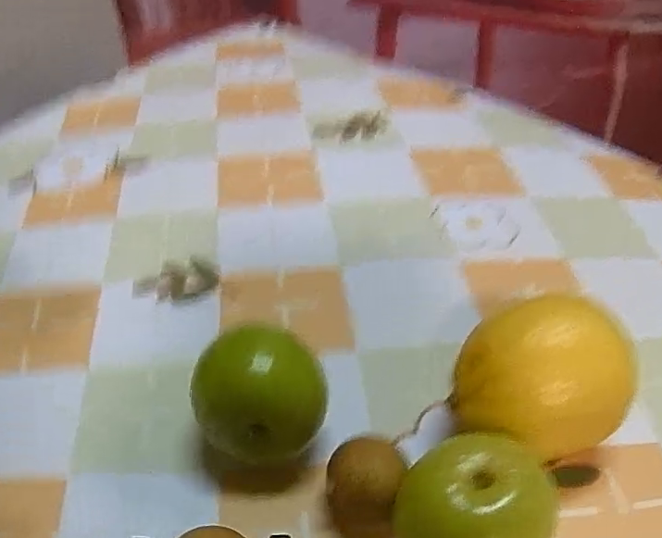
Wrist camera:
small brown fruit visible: Yes.
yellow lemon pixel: x=546, y=374
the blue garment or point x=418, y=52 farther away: Blue garment not visible.
